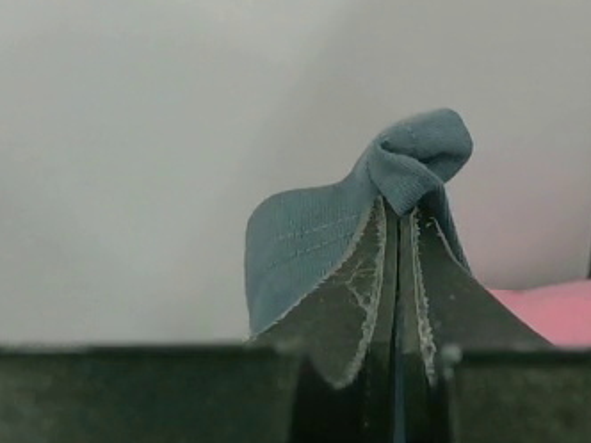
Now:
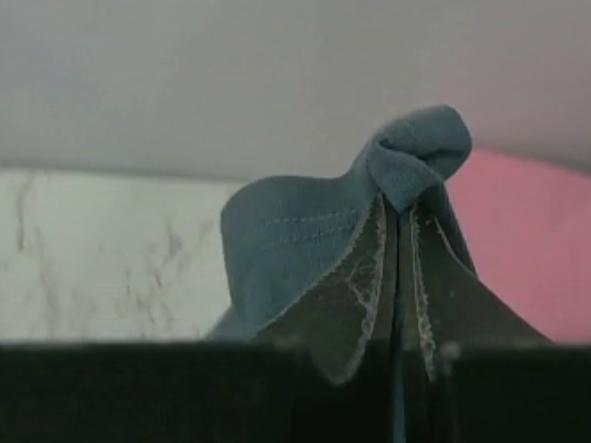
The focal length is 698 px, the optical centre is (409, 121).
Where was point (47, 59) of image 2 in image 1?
[95, 254]
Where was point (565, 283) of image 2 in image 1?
hidden
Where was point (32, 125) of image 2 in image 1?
[77, 314]
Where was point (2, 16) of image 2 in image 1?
[65, 223]
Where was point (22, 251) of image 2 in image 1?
hidden
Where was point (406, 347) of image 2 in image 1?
on the gripper
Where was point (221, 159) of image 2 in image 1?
[230, 324]
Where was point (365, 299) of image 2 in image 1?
on the gripper
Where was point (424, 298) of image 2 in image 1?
on the gripper
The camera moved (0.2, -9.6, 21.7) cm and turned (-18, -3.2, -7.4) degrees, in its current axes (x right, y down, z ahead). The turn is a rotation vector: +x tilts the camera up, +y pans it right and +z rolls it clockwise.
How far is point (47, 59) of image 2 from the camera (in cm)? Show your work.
Match in image 1: (95, 254)
Lens distortion: small
Corrected for the turn = (95, 254) rotated by (18, 3.2, 7.4) degrees = (141, -5)
Shift in x = 141 - 47 = 94 px
Pixels from centre = 141 - 409 = -268 px
Depth = (focal length × move right - pixels from centre × move ahead) / shift = (698 × 0.2 - (-268) × 21.7) / 94 = (139.6 - (-5815.6)) / 94 = 5955.2 / 94 = 63.4 cm
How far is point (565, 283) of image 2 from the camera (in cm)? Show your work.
Match in image 1: hidden, so can't triangulate
Depth ≈ 56.9 cm
